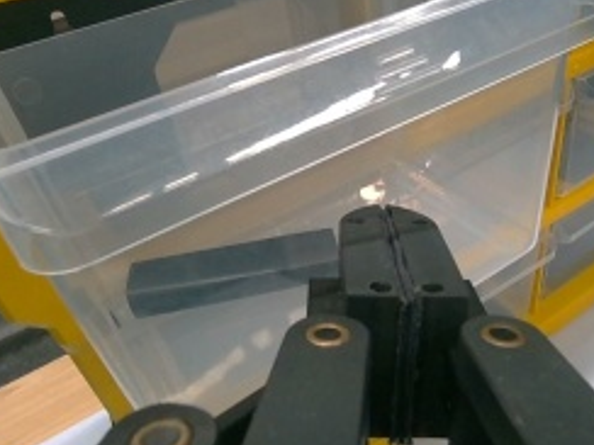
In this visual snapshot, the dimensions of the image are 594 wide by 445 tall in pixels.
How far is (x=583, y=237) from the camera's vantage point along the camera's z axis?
1.184ft

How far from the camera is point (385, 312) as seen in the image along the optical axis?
0.082 metres

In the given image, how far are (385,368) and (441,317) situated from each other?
12 mm

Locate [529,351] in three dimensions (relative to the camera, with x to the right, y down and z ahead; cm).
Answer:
(3.1, 1.7, 6.9)

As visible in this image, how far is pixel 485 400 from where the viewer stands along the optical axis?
6.4 centimetres

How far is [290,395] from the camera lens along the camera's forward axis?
6.2cm

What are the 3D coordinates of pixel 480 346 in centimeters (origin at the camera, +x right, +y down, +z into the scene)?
(2.5, 1.7, 7.0)

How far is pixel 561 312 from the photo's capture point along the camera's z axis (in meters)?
0.363

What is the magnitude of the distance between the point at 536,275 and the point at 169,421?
0.329 m

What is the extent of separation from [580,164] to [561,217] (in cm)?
3.4

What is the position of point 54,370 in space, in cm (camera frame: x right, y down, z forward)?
(-20.5, 12.6, 46.1)

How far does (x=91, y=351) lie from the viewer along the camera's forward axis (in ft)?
0.593

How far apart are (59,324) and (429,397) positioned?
0.128 meters

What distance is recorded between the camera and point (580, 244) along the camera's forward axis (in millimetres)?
362

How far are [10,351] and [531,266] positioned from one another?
141.2 centimetres

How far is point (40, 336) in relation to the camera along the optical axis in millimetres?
1402

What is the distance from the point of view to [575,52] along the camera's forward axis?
255 millimetres
